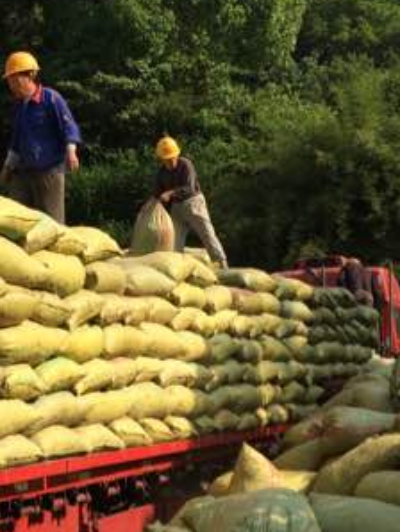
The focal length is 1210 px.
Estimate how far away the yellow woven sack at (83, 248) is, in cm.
625.8
